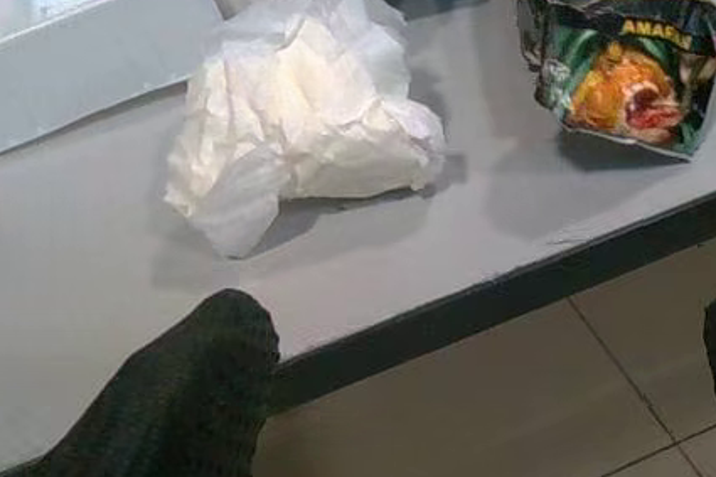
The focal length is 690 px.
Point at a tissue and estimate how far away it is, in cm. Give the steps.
Position in the image: (304, 120)
Edges: (167, 161), (406, 69)
Size in the image = √((406 - 167)² + (161 - 69)²) = 256 px
True size ≈ 6.6 cm
Depth = focal length · true size / size in the image = 690 · 6.6 / 256 = 17.8 cm
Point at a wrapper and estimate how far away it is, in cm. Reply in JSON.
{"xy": [620, 26], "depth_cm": 16.4}
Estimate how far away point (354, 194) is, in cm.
18.0
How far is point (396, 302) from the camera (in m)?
0.16
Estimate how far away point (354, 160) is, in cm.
17.1
